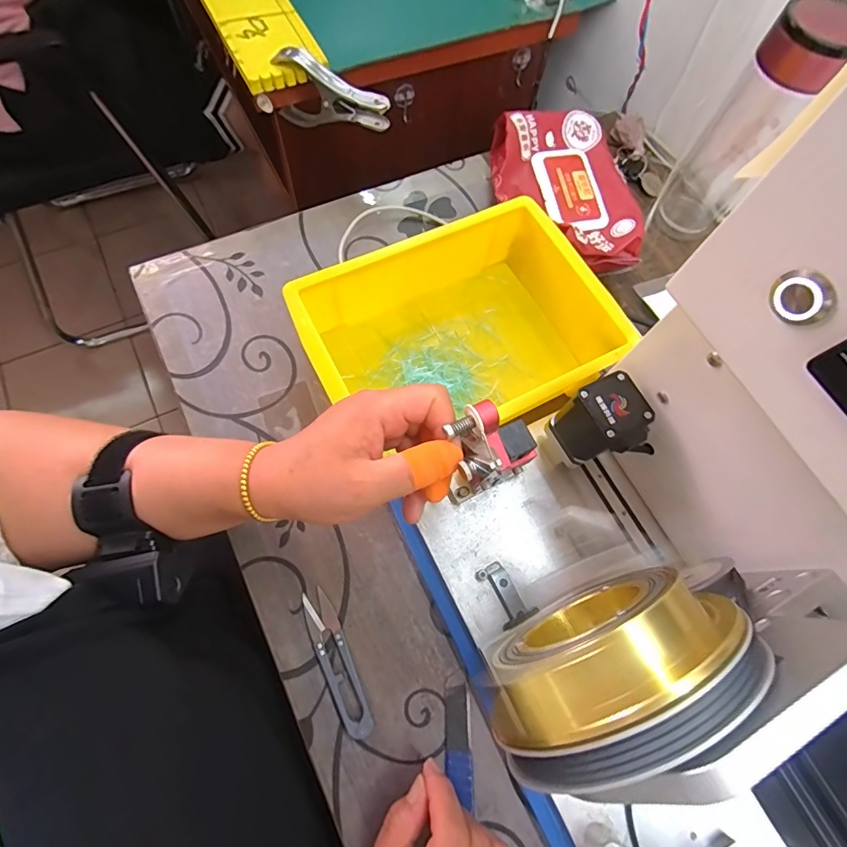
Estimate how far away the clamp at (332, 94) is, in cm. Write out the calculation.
Edge pixels: (272, 60), (389, 127)
True span ~ 13.8 cm
Span in the image = sqrt((389 - 272)**2 + (127 - 60)**2) = 135 px
Focal length ~ 450 px
Depth = focal length * true span / span in the image = 450 * 13.8 / 135 = 46.0 cm
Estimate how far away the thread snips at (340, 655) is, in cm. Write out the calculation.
Edge pixels: (306, 593), (360, 740)
True span ~ 11.4 cm
Span in the image = sqrt((360 - 306)**2 + (740 - 593)**2) = 157 px
Depth = focal length * true span / span in the image = 450 * 11.4 / 157 = 32.7 cm
